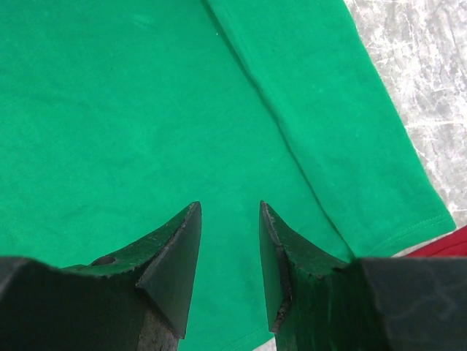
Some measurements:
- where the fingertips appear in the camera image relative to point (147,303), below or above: above
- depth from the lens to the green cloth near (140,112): 23.3 centimetres
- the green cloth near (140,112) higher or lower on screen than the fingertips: higher
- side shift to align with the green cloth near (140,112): left 7.6 centimetres
